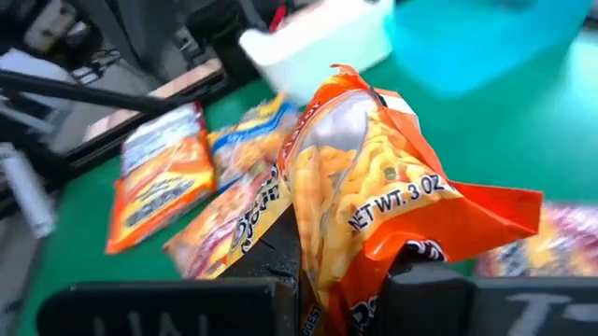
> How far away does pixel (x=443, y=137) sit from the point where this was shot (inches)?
Around 11.9 inches.
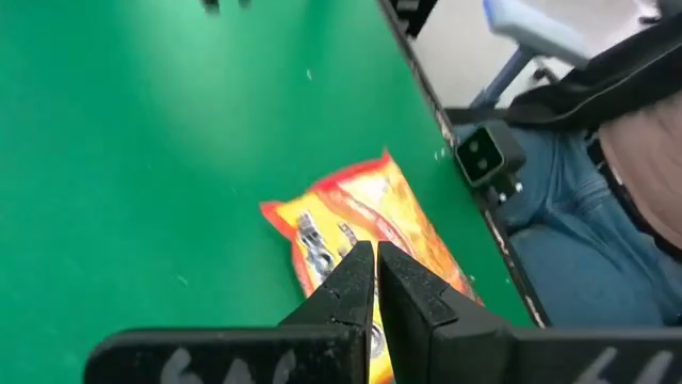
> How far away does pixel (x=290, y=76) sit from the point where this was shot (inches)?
Around 12.6 inches.
